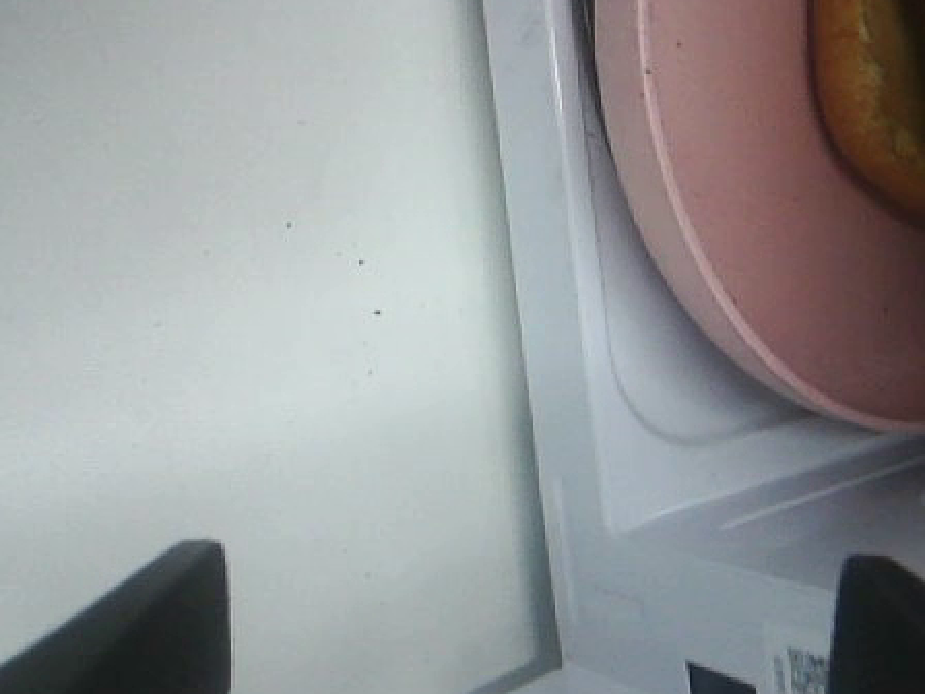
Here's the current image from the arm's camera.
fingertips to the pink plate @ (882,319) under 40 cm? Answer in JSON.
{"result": true}

